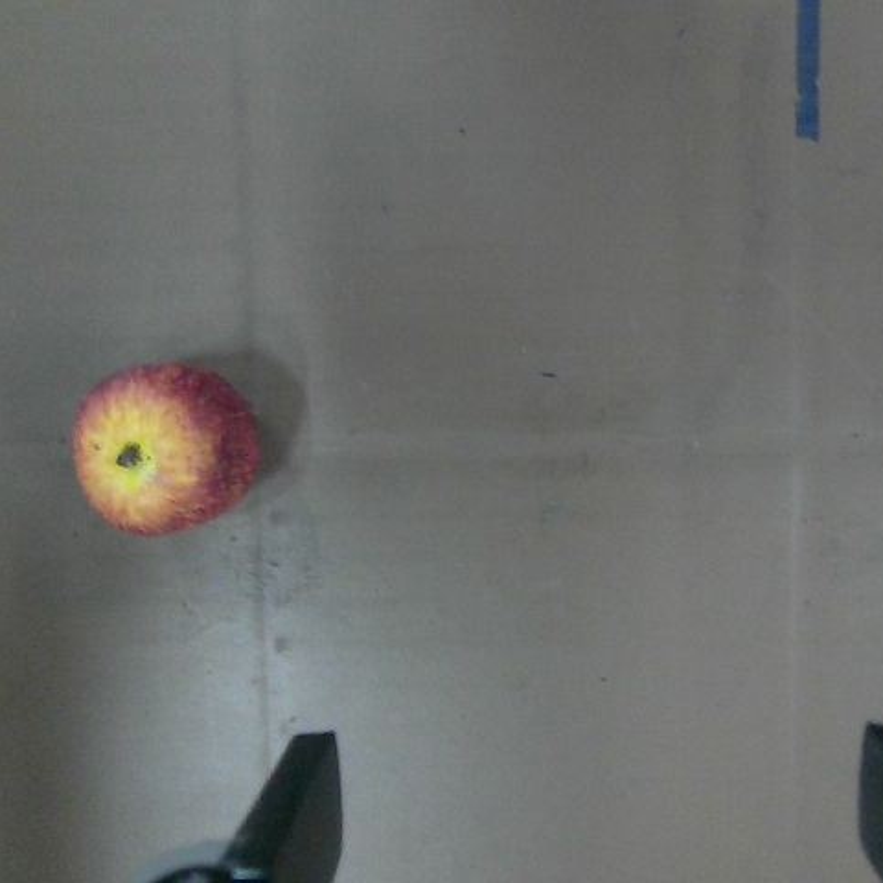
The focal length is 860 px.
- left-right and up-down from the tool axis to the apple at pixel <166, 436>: Left by 15 centimetres / up by 4 centimetres
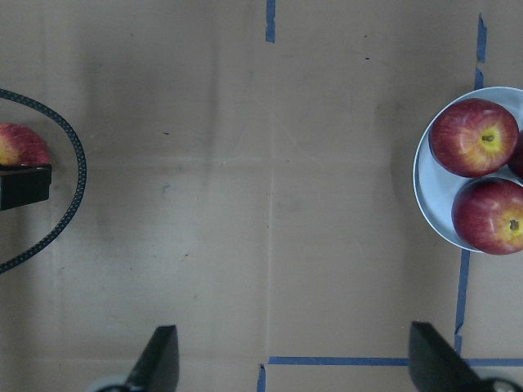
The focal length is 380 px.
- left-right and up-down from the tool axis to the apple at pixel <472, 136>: Right by 19 centimetres / up by 9 centimetres
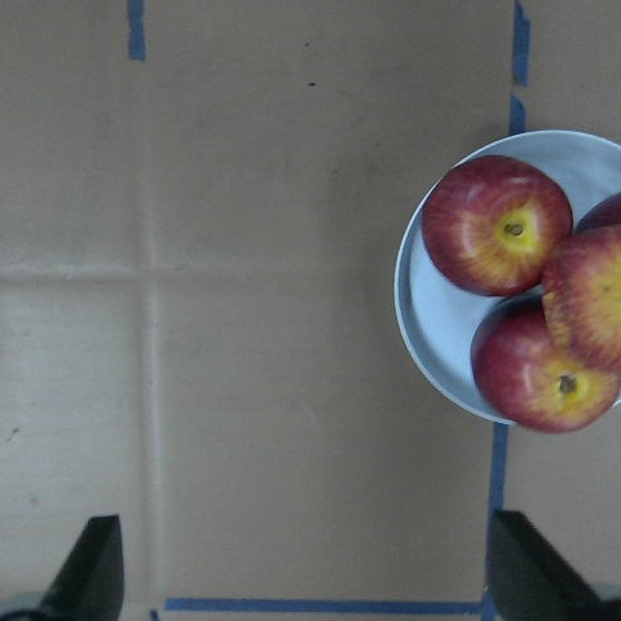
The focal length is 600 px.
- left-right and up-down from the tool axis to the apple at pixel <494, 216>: Right by 11 centimetres / up by 9 centimetres
